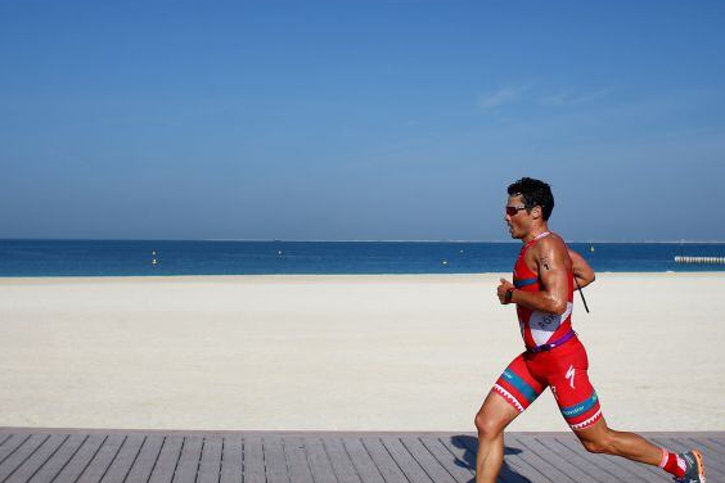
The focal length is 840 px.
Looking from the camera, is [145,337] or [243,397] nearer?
[243,397]

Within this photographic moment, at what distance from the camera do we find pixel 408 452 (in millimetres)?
6429

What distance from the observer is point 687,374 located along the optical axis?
43.3 ft

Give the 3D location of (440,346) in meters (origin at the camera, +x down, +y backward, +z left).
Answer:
(2.03, -16.36, -1.51)

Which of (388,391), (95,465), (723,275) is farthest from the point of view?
(723,275)

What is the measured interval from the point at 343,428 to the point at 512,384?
470 centimetres

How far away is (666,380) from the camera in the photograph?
12.6 metres

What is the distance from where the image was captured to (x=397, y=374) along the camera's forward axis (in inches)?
506

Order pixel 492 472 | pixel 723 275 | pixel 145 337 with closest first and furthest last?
1. pixel 492 472
2. pixel 145 337
3. pixel 723 275

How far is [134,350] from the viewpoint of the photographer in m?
15.5

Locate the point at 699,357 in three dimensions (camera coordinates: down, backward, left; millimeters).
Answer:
(2066, -15057, -5990)

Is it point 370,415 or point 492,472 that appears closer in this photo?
point 492,472

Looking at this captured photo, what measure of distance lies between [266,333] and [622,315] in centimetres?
1048

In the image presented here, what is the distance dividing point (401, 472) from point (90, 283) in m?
35.5

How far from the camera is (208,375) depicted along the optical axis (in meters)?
12.6

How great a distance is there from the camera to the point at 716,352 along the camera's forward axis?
15.8 meters

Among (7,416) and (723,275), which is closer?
(7,416)

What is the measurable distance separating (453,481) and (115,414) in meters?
5.40

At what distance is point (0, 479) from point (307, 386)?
6.47 m

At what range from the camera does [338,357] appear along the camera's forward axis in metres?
14.5

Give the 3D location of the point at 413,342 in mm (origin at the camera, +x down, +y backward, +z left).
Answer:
(2020, -16863, -1014)

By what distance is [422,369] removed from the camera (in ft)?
44.1

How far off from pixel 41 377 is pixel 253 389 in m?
3.38
